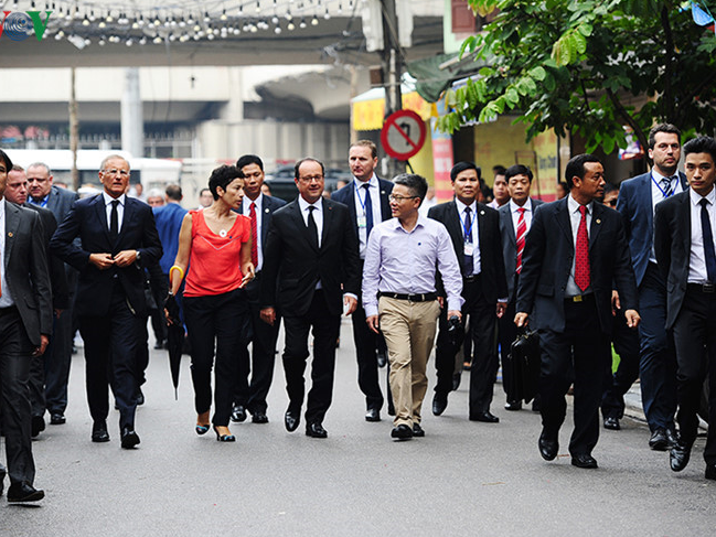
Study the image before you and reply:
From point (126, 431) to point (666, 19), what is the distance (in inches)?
228

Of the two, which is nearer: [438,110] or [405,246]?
[405,246]

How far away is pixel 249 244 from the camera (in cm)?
941

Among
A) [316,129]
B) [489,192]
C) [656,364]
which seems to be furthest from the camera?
[316,129]

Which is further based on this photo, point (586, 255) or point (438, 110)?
point (438, 110)

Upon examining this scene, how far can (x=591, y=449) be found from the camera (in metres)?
7.98

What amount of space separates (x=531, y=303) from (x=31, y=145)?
61.0 m

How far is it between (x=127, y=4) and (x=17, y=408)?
68.6 ft

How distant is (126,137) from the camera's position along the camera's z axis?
175 feet

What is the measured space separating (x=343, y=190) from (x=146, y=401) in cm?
278

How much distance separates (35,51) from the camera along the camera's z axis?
2990cm

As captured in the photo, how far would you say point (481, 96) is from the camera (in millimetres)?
10807

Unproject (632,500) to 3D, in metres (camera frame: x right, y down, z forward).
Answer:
(1.55, 1.30, 6.87)

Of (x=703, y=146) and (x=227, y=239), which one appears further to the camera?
(x=227, y=239)

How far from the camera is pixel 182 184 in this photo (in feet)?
163

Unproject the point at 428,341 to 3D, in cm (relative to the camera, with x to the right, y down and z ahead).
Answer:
(54, 56, 940)

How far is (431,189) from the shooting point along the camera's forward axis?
87.9ft

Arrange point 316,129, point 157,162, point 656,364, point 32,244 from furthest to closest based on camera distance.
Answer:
point 316,129
point 157,162
point 656,364
point 32,244

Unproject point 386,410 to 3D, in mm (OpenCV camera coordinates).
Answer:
(249, 1234, 10579)

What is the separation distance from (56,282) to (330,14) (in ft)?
64.9

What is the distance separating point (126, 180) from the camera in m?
9.17

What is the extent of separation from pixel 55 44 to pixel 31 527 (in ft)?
81.4

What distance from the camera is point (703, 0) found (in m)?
10.0
